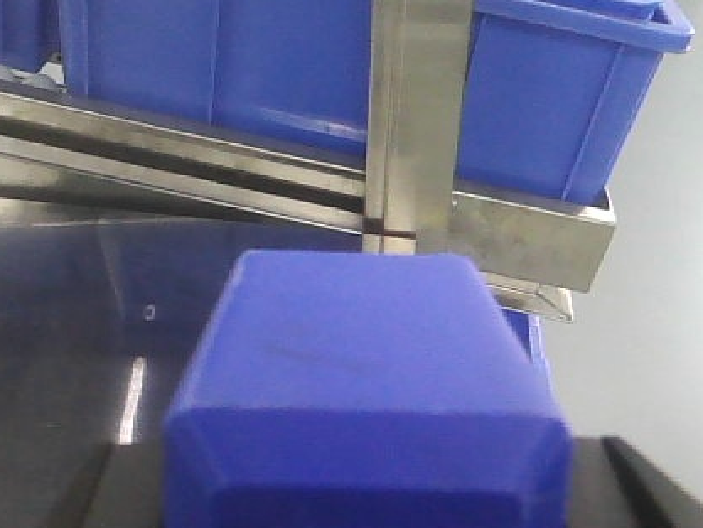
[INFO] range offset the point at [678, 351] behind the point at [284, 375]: 1.542 m
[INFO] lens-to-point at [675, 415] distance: 1.489 m
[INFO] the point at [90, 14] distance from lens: 0.632 m
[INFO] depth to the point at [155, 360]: 0.489 m
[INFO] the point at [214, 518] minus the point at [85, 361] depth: -0.410 m
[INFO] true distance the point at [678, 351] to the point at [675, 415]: 0.182 m
